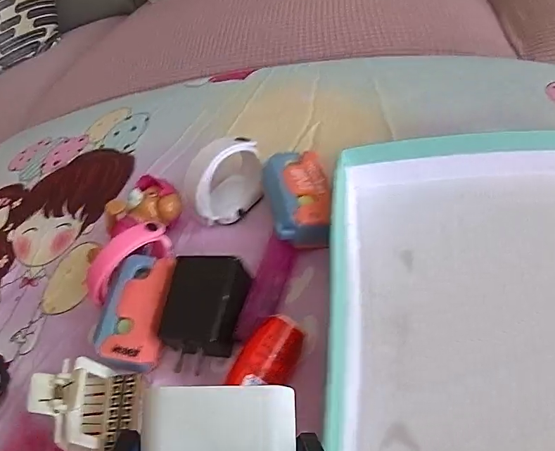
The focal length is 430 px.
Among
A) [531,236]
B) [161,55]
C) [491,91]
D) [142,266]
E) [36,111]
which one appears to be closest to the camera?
[531,236]

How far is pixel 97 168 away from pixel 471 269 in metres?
0.338

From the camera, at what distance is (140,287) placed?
24.8 cm

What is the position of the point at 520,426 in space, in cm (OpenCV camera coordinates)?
(11.1, 7.9, 15.4)

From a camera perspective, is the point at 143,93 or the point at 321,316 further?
the point at 143,93

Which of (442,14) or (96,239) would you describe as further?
(442,14)

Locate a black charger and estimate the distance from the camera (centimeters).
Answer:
[205, 300], 22.6 centimeters

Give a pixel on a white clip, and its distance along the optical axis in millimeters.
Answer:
(86, 404), 189 millimeters

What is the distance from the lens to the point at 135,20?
2.510ft

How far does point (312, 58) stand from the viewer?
0.456 m

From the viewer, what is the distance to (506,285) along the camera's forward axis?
0.200 metres

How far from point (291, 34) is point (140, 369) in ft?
1.376

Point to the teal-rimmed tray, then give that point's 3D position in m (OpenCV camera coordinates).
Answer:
(347, 284), at (0.035, 0.028, 0.212)

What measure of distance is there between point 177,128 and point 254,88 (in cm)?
8.2

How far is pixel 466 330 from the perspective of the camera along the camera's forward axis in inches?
7.55

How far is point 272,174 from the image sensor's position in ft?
0.896

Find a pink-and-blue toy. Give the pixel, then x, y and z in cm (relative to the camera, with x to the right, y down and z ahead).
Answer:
(131, 316), at (-8.5, 5.2, 23.7)

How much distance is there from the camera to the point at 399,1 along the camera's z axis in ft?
1.593

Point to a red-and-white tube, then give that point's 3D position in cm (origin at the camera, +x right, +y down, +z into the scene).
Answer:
[266, 352], at (-0.5, 6.0, 20.0)

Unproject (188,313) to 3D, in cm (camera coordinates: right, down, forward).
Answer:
(-4.8, 4.7, 22.4)

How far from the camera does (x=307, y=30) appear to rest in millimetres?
481

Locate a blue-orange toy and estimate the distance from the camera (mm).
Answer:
[295, 194], 256 mm

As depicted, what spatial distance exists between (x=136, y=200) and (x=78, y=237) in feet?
0.296
